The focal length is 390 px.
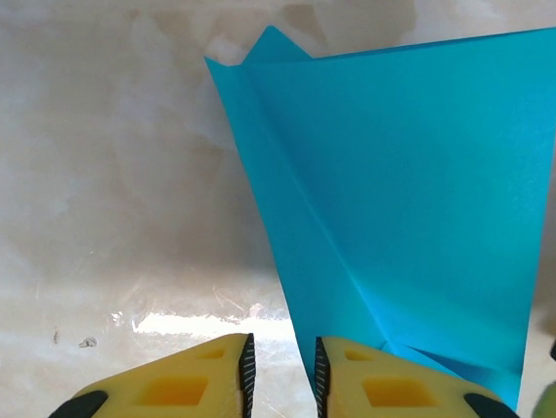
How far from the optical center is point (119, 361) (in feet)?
0.418

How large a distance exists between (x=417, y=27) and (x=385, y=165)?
4.2 centimetres

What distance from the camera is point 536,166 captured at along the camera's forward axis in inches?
5.05

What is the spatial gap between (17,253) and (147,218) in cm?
4.1

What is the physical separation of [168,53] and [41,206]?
0.059 metres

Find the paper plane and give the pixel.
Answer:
(416, 219)

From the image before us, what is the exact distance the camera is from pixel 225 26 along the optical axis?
11.0 centimetres

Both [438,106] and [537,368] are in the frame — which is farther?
[537,368]

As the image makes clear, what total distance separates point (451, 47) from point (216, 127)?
0.249 ft

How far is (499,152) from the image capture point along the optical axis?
12.6 cm

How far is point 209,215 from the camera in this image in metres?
0.120

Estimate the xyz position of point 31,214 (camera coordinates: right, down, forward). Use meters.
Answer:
(-0.074, 0.002, 0.115)

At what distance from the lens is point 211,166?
0.385 feet

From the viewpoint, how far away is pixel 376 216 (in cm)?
12.6

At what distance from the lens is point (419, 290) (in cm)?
13.3

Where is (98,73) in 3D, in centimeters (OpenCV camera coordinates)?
(-5.1, -3.8, 10.9)

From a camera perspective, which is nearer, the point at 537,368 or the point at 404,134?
the point at 404,134
